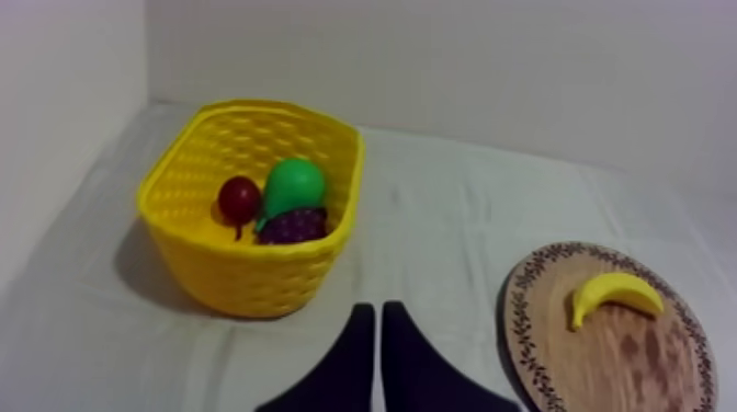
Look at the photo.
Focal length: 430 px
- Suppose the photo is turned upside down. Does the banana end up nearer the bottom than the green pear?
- no
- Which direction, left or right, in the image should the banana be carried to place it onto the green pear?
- left
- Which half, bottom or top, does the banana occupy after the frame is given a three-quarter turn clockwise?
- top
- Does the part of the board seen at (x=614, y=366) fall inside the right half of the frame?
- yes
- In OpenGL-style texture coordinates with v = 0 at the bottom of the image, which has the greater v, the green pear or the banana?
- the green pear
